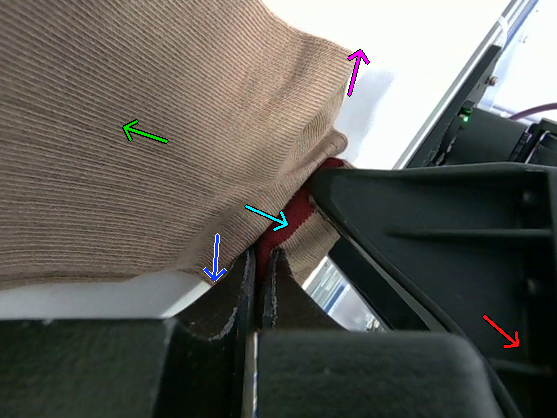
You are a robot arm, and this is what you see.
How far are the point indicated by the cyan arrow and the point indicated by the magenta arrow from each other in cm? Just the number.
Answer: 8
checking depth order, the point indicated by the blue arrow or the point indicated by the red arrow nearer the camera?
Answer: point indicated by the red arrow
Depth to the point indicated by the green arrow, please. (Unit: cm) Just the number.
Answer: 8
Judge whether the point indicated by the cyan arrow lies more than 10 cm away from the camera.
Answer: yep
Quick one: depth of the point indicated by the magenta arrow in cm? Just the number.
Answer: 15
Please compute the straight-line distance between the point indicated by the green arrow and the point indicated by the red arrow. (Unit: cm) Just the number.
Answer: 12
